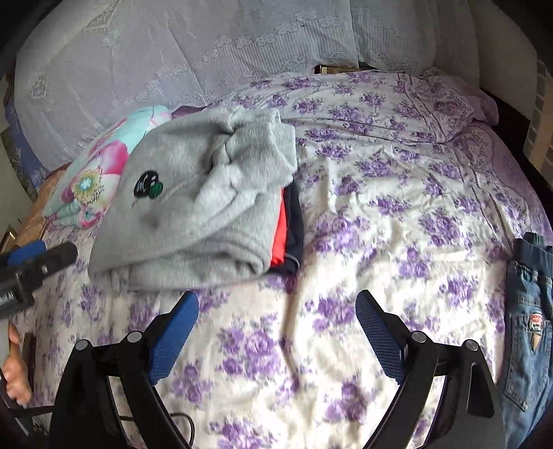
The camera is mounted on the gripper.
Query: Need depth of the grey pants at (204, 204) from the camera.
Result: 142 mm.
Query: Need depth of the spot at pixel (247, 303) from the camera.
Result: 219 mm.
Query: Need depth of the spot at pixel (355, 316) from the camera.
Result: 193 mm.
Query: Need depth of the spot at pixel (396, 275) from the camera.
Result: 210 mm.
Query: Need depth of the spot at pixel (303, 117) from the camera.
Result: 404 mm.
